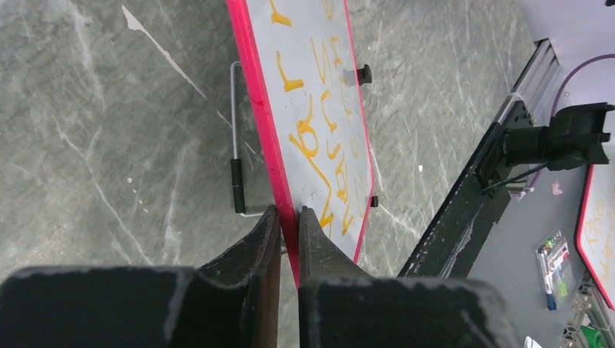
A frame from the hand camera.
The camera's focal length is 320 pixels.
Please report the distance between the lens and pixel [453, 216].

about 50.1 centimeters

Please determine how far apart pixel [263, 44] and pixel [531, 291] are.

about 72.9 centimeters

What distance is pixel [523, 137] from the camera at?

about 53.2 centimeters

